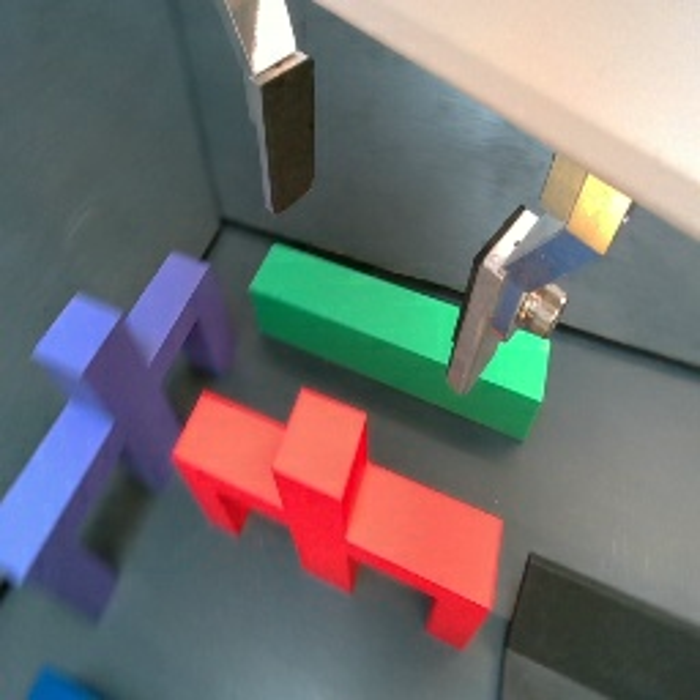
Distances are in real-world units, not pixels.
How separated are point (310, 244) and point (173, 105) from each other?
0.491 ft

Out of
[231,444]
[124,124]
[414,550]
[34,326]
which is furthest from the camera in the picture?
[124,124]

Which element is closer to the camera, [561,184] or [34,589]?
[561,184]

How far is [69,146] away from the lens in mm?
301

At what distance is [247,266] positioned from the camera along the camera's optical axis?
14.41 inches

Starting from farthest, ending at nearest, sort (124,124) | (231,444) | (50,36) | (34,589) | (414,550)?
(124,124), (50,36), (34,589), (231,444), (414,550)

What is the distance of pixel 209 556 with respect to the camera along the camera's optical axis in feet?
0.837

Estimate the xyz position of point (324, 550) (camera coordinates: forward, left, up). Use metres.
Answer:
(0.210, 0.009, -0.073)

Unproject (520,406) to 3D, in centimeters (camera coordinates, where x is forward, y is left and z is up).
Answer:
(25.9, -10.9, -2.4)

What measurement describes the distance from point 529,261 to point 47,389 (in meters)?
0.295

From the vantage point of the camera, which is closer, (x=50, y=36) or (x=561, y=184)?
(x=561, y=184)

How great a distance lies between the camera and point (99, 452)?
216 mm

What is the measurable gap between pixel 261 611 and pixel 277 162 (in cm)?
18.4

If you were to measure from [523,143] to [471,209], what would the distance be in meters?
0.049

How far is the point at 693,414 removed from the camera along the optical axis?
0.281 metres

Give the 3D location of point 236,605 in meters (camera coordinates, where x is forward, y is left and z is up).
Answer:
(0.242, 0.060, -0.108)

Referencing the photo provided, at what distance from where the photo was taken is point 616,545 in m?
0.245

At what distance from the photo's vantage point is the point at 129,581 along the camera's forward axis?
0.822ft

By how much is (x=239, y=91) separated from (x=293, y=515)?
294 mm

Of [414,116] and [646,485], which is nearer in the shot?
[646,485]

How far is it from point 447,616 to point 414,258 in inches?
7.97

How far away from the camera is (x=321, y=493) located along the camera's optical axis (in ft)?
0.541

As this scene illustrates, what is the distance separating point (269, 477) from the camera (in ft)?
0.666
